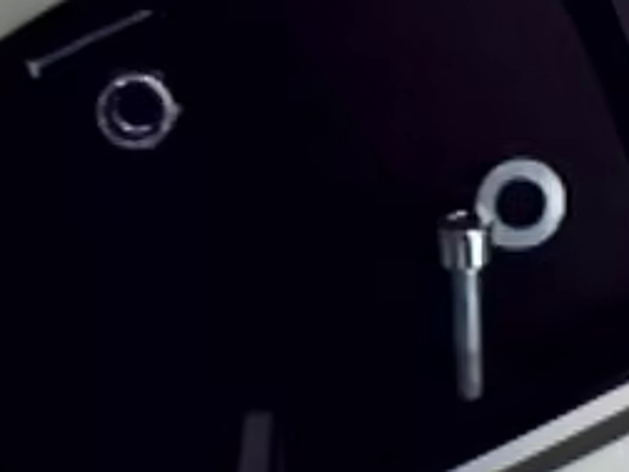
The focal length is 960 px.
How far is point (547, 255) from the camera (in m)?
0.239
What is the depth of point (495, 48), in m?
0.219
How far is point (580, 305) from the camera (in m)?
0.244
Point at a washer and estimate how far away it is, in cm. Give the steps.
Pixel: (525, 171)
Opposite edges: (501, 162), (543, 242)
Apparent size = sqrt((543 - 501)**2 + (242 - 162)**2) = 90 px
Physical size ~ 2.3 cm
Depth = focal length * physical size / apparent size = 960 * 2.3 / 90 = 24.5 cm
